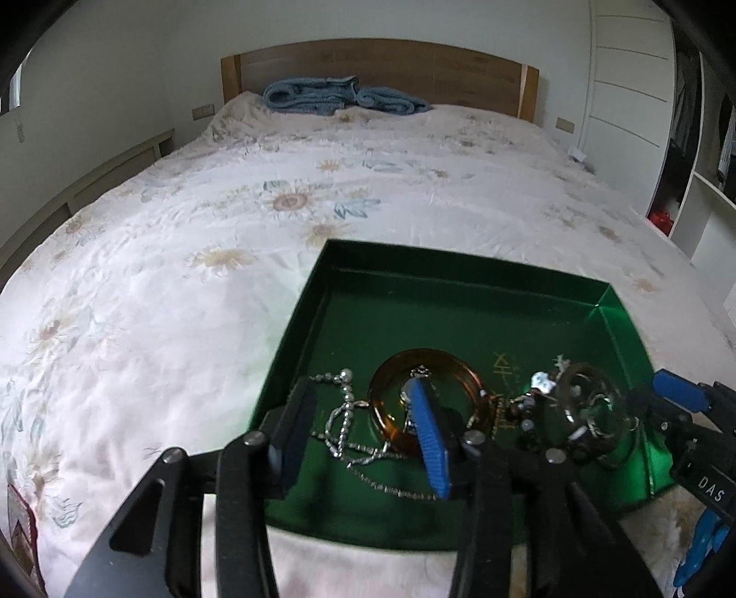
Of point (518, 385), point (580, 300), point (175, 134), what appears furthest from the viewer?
point (175, 134)

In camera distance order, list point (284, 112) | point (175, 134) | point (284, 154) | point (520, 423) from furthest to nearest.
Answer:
point (175, 134) > point (284, 112) > point (284, 154) > point (520, 423)

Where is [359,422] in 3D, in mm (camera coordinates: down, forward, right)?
(67, 160, -3)

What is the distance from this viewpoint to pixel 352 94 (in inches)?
38.80

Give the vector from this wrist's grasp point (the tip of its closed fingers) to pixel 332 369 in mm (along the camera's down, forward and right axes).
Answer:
(5, 56, -21)

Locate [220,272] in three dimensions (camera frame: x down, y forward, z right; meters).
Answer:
(-0.038, 0.260, -0.146)

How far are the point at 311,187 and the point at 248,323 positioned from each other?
0.955 feet

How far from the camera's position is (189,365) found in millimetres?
182

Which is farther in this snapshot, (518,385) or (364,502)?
(518,385)

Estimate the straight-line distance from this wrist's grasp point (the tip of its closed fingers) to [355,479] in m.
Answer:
0.058

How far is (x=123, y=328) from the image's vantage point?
0.668ft

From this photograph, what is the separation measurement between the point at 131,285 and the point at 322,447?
0.291 metres

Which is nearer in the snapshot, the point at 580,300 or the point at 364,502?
the point at 364,502

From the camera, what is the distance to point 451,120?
0.971 m

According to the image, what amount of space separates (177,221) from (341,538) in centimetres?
45.5

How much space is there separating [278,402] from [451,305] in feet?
0.513

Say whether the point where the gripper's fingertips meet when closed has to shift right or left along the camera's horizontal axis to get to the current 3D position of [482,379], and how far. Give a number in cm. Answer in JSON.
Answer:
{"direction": "right", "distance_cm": 8.3}

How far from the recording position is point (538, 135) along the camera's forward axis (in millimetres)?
975

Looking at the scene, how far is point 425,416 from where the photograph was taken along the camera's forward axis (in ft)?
0.296

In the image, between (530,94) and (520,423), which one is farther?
(530,94)

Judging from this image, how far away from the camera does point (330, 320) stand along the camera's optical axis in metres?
0.218

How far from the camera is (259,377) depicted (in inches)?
7.00

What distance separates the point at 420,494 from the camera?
0.419ft

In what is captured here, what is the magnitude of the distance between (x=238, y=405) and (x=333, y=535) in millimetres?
99

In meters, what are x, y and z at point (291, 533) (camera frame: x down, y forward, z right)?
(0.118, 0.110, -0.038)

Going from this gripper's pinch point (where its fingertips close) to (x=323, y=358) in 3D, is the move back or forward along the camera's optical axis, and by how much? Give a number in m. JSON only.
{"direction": "forward", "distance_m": 0.063}

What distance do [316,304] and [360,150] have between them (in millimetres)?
553
